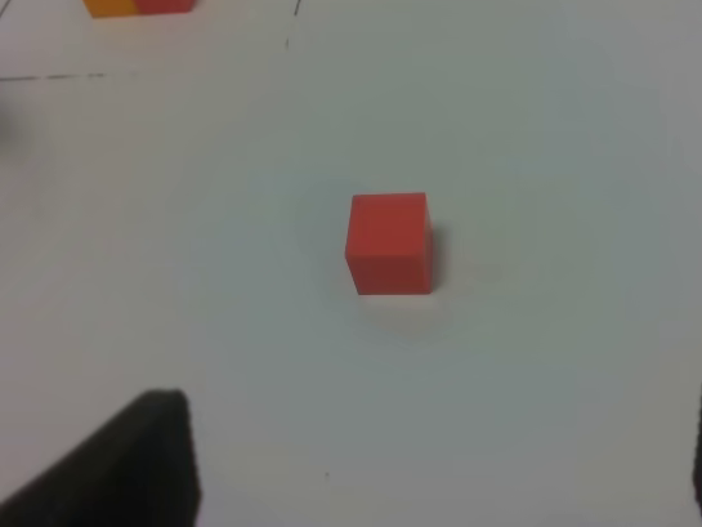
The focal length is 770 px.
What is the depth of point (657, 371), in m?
0.38
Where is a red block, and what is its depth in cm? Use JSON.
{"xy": [390, 231], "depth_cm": 39.9}
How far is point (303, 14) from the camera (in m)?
0.59
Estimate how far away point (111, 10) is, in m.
0.61
